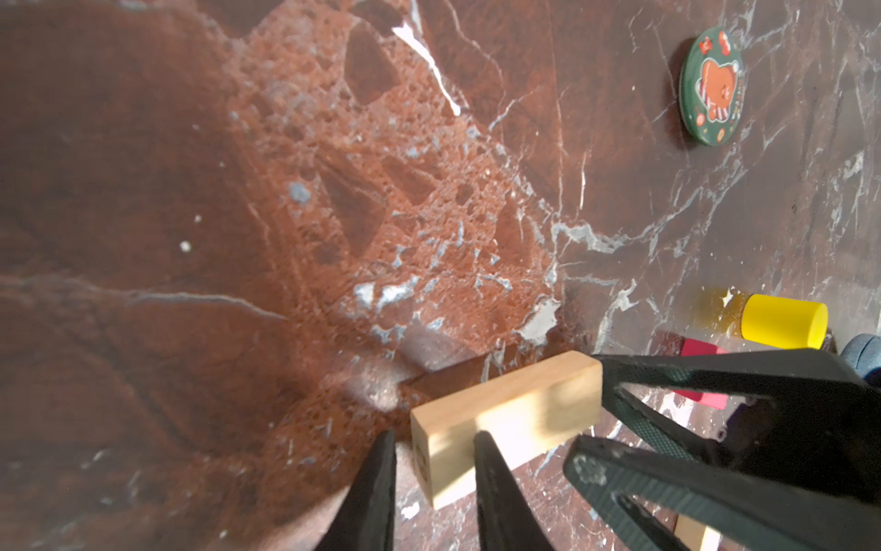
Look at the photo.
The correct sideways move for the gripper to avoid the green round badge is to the left.
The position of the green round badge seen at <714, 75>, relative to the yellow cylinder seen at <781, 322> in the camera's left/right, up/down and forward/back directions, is 0.08 m left, 0.11 m up and 0.05 m back.
